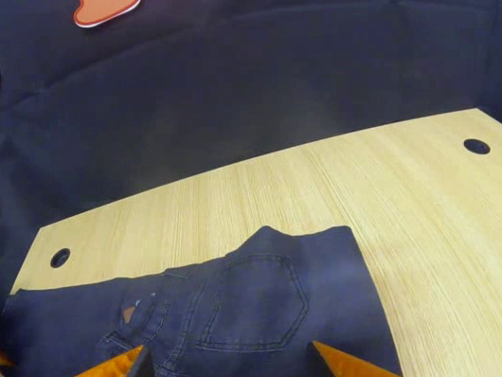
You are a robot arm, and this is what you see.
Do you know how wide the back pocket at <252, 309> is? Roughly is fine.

~113mm

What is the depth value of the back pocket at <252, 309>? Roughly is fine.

~283mm

